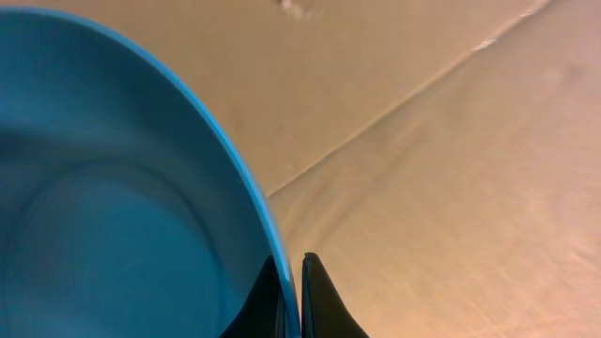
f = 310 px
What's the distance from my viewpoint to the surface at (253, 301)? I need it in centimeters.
About 6.5 cm.
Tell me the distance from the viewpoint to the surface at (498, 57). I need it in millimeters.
About 202 mm.
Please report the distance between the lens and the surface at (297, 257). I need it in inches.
About 14.2 in.
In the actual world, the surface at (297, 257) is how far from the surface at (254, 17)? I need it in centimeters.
About 25.9 cm.
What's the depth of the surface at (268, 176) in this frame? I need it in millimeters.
About 305 mm.
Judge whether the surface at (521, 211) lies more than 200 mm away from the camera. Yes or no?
Yes.
